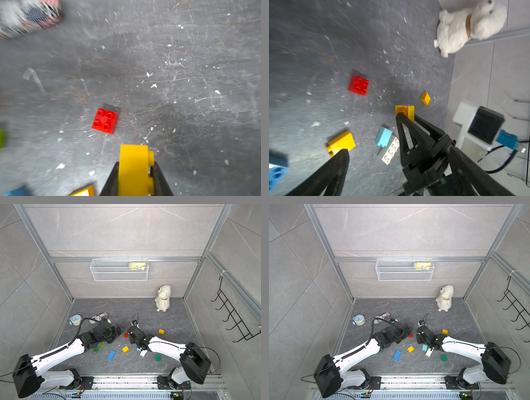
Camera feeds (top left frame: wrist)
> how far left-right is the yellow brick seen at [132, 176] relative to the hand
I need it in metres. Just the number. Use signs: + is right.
-0.004
